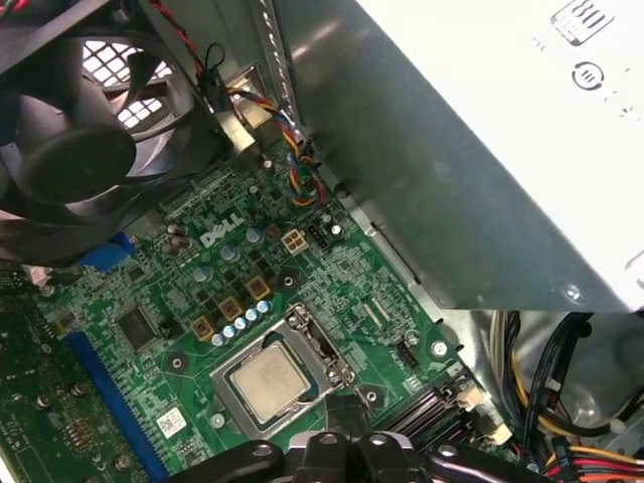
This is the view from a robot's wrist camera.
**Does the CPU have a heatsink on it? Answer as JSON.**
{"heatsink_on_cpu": false}

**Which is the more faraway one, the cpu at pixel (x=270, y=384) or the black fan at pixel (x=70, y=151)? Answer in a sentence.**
Ranking the cpu at pixel (x=270, y=384) and the black fan at pixel (x=70, y=151) by depth, the farther comes out as the cpu.

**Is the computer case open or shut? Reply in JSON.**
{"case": "open"}

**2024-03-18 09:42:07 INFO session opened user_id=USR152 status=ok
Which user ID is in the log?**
USR152

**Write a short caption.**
The inside of a desktop computer, with a green motherboard, a processor and a black fan.

